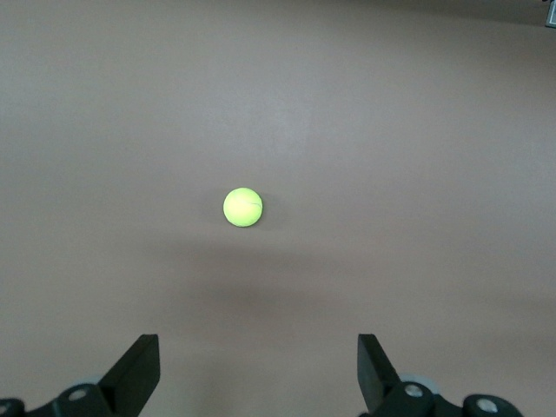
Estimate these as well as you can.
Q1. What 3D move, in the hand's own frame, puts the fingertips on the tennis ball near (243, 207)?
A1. left by 5.1 cm, then up by 3.6 cm, then forward by 39.4 cm

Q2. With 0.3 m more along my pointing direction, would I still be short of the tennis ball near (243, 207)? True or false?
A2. true

